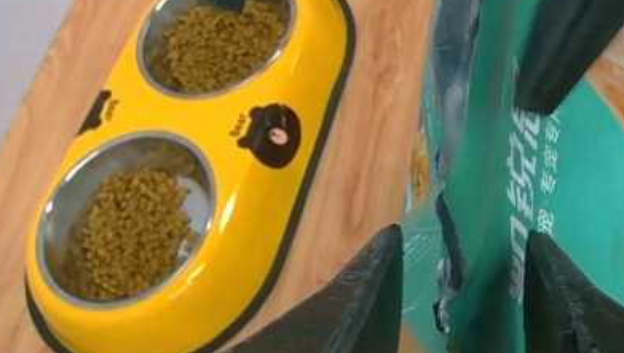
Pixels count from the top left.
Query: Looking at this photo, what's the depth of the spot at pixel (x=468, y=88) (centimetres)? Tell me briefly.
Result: The depth of the spot at pixel (x=468, y=88) is 13.4 centimetres.
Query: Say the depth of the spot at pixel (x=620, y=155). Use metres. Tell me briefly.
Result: The z-distance from the camera to the spot at pixel (x=620, y=155) is 0.198 metres.
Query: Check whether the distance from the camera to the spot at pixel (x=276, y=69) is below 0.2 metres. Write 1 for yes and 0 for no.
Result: 0
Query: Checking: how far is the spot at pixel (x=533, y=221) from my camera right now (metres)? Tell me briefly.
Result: The spot at pixel (x=533, y=221) sits 0.166 metres from the camera.
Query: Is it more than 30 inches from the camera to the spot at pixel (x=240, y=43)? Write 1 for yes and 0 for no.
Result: 0
